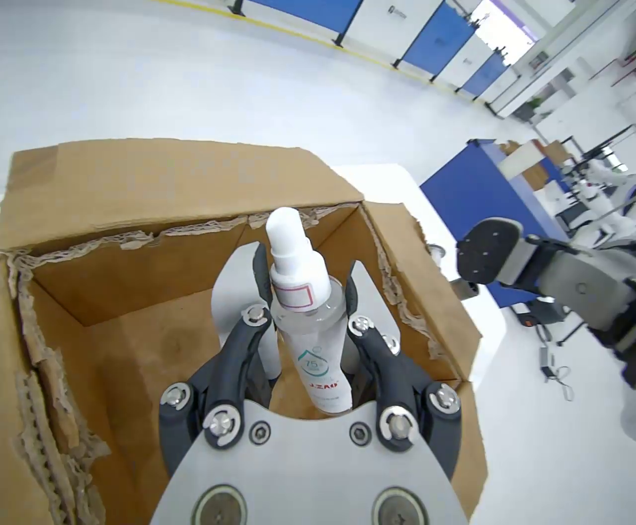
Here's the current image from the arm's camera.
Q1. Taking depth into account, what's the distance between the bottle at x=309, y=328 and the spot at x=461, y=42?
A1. Somewhere around 228.5in.

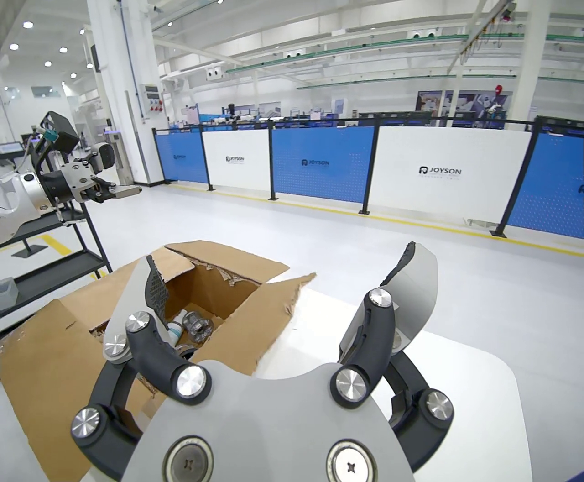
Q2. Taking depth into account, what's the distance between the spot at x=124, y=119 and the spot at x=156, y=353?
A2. Somewhere around 197.2in.

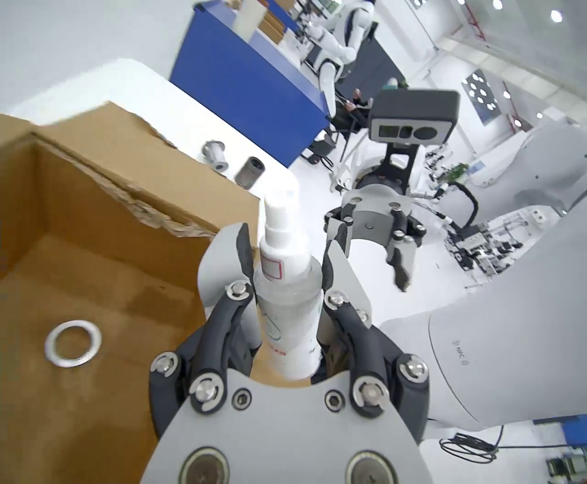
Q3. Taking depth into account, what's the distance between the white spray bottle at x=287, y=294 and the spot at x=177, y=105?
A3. Somewhere around 26.0in.

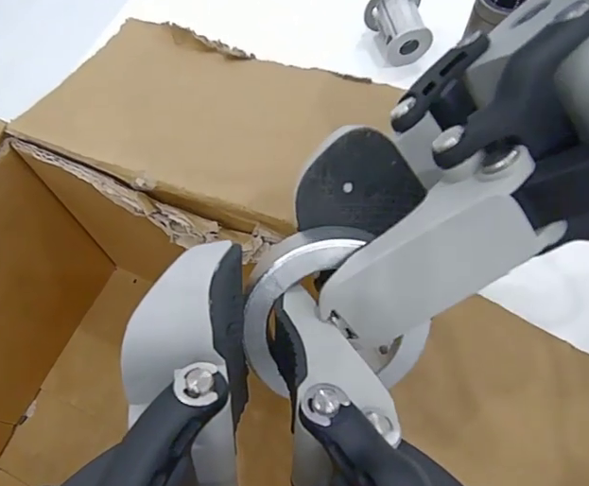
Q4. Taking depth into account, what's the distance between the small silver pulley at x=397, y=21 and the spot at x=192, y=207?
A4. Somewhere around 13.0in.

